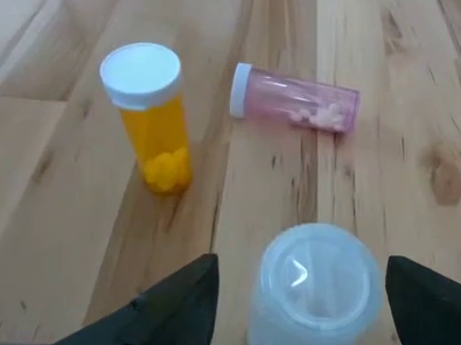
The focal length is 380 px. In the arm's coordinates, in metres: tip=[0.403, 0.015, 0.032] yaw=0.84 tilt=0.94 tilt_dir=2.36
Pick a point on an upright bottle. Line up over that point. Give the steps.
Upright bottle: pixel (311, 300)
Spot straight below the gripper: (310, 274)
Offset right in the picture ≈ -0.001 m
Offset up in the picture ≈ -0.011 m
Picture right, in the arm's axes = (cos(yaw), sin(yaw)) = (cos(0.84), sin(0.84)) = (0.667, 0.745)
Picture up, in the arm's axes = (-sin(yaw), cos(yaw)) = (-0.745, 0.667)
Move = offset right · picture right + offset up · picture up = -0.001 · (0.667, 0.745) + (-0.011) · (-0.745, 0.667) = (0.008, -0.008) m
Goal = tip + move = (0.403, 0.015) + (0.008, -0.008) = (0.411, 0.007) m
Distance to move = √(0.008² + (-0.008)²) = 0.011 m
Lined up already (within 0.02 m)? 0.011 < 0.02, so yes
